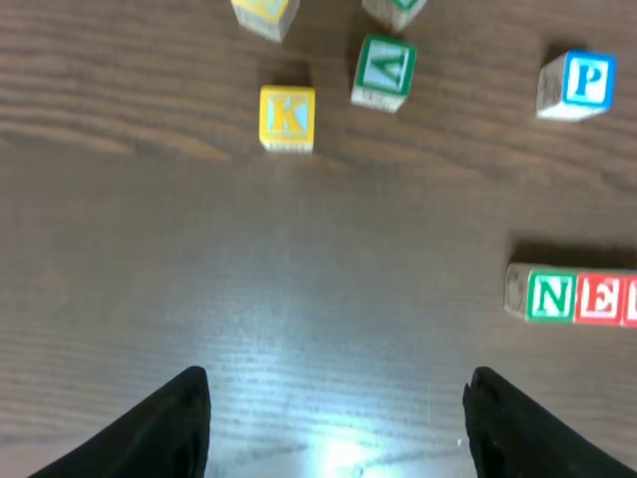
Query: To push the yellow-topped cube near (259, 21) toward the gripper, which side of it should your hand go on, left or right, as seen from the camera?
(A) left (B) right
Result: (A) left
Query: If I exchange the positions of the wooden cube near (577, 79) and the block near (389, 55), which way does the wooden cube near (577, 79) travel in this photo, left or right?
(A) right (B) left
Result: (B) left
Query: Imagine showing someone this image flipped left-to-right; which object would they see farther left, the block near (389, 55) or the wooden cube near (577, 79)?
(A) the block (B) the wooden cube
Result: (B) the wooden cube
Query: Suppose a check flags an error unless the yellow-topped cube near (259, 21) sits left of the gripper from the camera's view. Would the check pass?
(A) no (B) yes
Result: (B) yes
